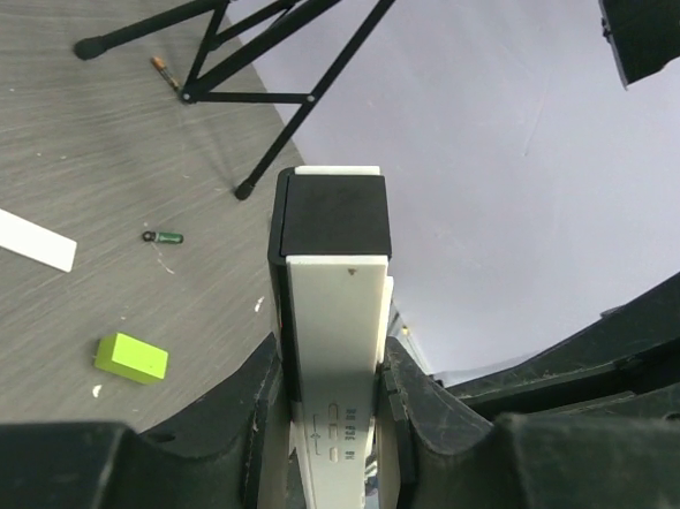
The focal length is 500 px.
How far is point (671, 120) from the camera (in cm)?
66.6
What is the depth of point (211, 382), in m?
0.493
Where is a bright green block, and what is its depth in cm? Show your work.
Position in the image: (133, 359)
Edge pixels: (99, 347), (165, 370)
Apparent size = √((165 - 99)² + (370 - 347)²) = 70 px
True size ≈ 5.6 cm
Depth = focal length · true size / apparent size = 500 · 5.6 / 70 = 40.0 cm
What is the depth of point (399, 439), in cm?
7.5
